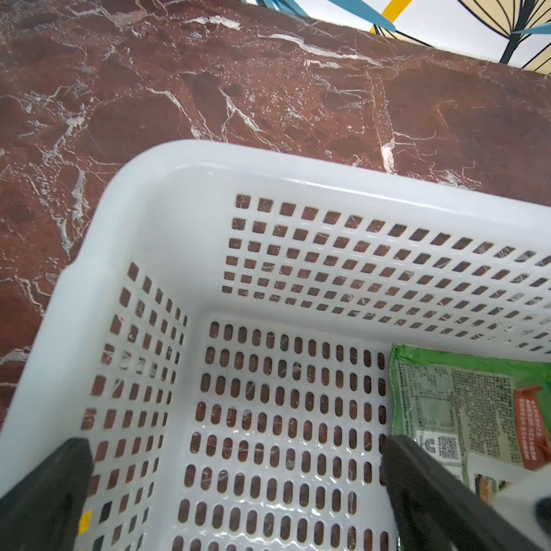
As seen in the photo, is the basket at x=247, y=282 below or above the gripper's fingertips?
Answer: above
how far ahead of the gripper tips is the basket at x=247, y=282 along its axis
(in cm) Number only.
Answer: 9.7
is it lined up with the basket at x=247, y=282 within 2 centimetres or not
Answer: yes
